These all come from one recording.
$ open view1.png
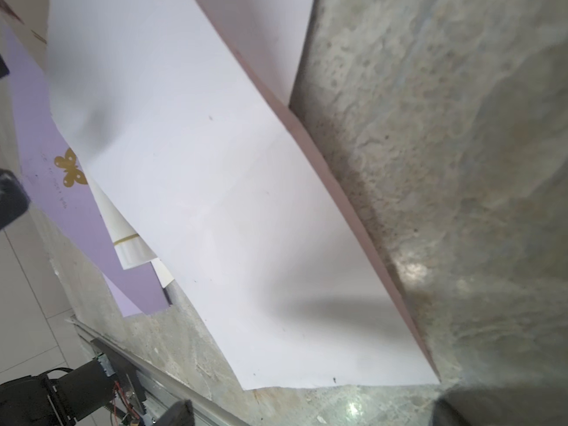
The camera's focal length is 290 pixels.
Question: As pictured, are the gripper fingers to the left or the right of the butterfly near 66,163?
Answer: Right.

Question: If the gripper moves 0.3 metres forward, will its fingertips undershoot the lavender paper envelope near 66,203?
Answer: No.

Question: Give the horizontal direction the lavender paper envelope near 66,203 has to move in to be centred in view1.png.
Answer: Right.

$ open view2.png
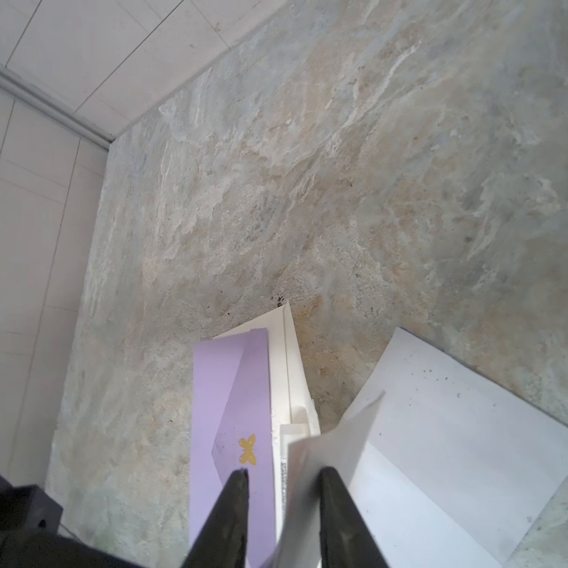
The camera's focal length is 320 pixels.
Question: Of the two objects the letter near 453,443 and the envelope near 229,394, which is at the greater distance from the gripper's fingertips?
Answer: The envelope.

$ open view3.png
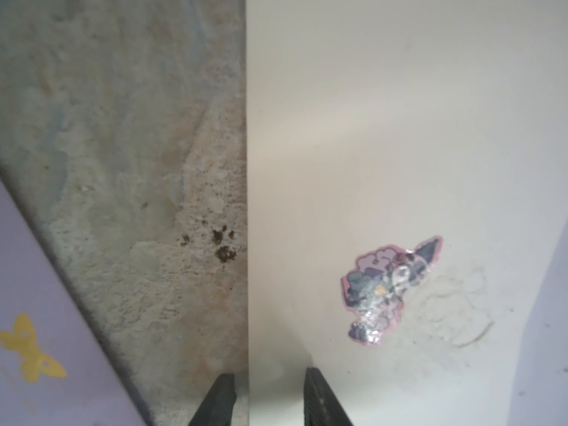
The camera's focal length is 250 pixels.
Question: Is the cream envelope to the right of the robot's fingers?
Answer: Yes.

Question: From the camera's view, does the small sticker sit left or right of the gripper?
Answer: Right.

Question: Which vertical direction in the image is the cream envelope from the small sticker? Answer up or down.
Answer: Up.

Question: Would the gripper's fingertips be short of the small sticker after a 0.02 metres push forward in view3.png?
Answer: No.

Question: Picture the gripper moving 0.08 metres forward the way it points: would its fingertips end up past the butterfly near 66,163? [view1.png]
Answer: No.

